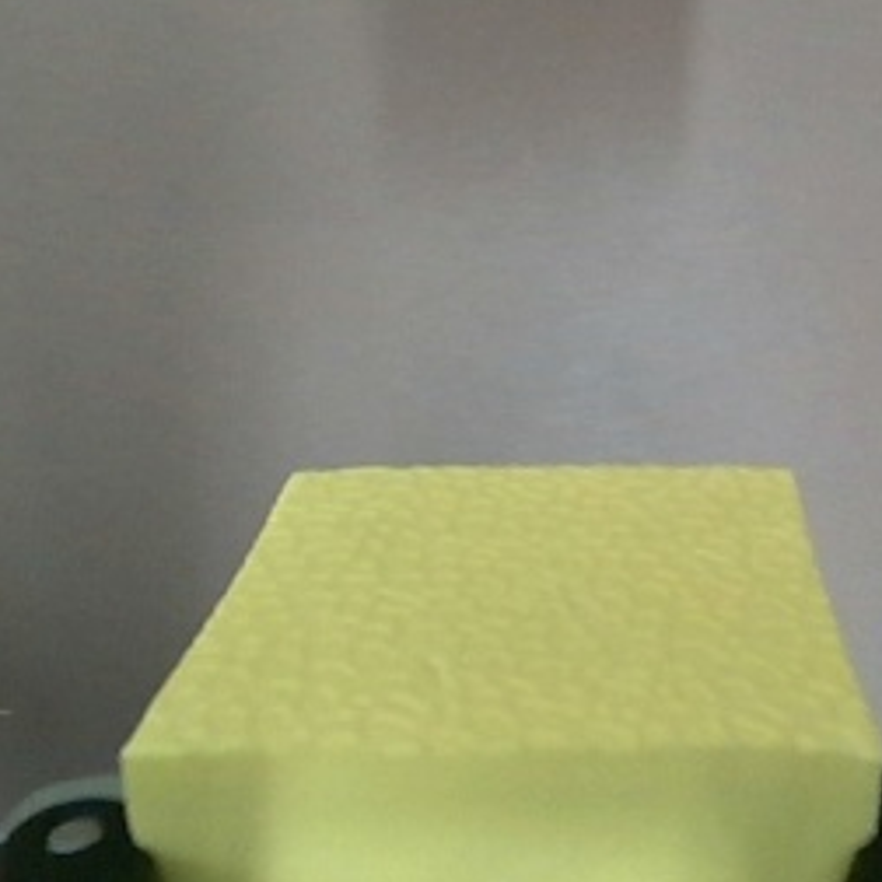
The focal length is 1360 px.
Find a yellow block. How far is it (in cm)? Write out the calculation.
Position in the image: (498, 782)
Edge pixels: (124, 770), (880, 770)
Span in the image = 880 − 124 = 756 px
True span ≈ 6.1 cm
Depth = focal length × true span / span in the image = 1360 × 6.1 / 756 = 11.0 cm
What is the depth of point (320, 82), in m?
0.283
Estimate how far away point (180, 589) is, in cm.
32.5
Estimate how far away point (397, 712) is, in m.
0.110
